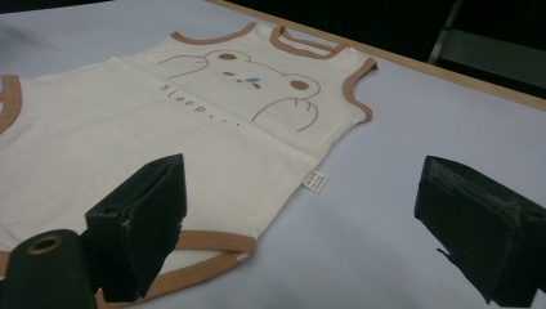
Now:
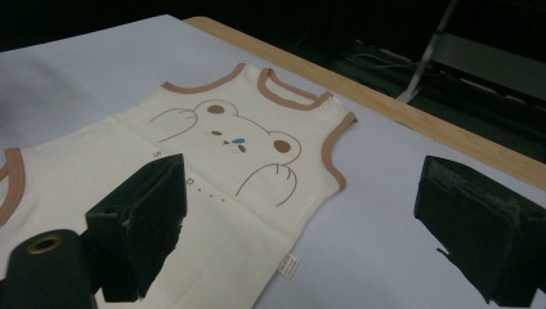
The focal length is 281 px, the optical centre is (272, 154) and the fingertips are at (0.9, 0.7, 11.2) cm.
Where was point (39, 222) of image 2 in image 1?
[33, 138]
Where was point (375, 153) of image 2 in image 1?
[401, 93]
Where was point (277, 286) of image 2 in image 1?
[303, 199]
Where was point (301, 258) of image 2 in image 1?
[329, 176]
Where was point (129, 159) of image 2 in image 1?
[135, 91]
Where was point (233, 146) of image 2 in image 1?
[247, 83]
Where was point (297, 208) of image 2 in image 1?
[320, 133]
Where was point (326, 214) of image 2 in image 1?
[353, 139]
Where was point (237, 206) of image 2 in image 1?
[254, 129]
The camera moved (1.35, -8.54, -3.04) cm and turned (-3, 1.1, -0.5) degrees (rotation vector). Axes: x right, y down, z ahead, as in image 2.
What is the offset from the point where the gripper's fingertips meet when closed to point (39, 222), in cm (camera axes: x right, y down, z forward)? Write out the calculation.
Match in image 1: (33, 138)
Lens distortion: small
With the camera's turn undone = (33, 138) rotated by (3, -1.1, 0.5) degrees = (23, 121)
Shift in y = 121 - 222 = -101 px
Pixels from centre = 121 - 154 = -33 px
Depth = (focal length × move down - pixels from centre × move ahead) / shift = (281 × (-8.54) - (-33) × (-3.04)) / (-101) = (-2399.74 - 100.32) / (-101) = -2500.06 / (-101) = 24.8 cm
Right of the camera ≈ -20.8 cm
Down from the camera ≈ 6.1 cm
From the fingertips = (right, down, depth) - fingertips = (-20.8, 6.1, 24.8) - (0.9, 0.7, 11.2) = (-21.7, 5.4, 13.6) cm
Would closing now pinch that exact spot? no
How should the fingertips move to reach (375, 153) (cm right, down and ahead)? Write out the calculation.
Match in image 1: (401, 93)
Lens distortion: small
With the camera's turn undone = (401, 93) rotated by (3, -1.1, 0.5) degrees = (397, 79)
Shift in y = 79 - 153 = -74 px
Pixels from centre = 79 - 154 = -75 px
Depth = (focal length × move down - pixels from centre × move ahead) / shift = (281 × (-8.54) - (-75) × (-3.04)) / (-74) = (-2399.74 - 228) / (-74) = -2627.74 / (-74) = 35.5 cm
Right of the camera = (x - centre x) × depth / focal length = (375 - 272) × 35.5 / 281 = 13.0 cm
Down from the camera = (y - centre y) × depth / focal length = (153 - 154) × 35.5 / 281 = -0.1 cm
From the fingertips = (right, down, depth) - fingertips = (13.0, -0.1, 35.5) - (0.9, 0.7, 11.2) = (12.1, -0.8, 24.3) cm
Would closing now pinch that exact spot? no
